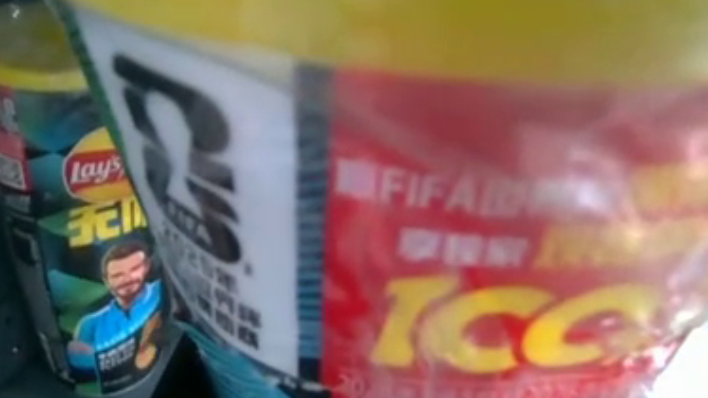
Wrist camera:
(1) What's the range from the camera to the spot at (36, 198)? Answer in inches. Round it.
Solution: About 10 inches
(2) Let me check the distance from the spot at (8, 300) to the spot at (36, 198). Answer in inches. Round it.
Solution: About 4 inches
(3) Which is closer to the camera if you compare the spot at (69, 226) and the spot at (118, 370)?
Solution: The spot at (69, 226)
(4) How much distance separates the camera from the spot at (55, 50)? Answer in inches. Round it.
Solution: About 9 inches
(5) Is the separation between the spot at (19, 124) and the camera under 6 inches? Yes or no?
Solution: No
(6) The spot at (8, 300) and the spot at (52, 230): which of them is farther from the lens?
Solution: The spot at (8, 300)
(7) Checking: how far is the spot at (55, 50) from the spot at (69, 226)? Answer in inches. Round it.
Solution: About 3 inches
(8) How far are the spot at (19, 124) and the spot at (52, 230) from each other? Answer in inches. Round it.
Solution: About 2 inches
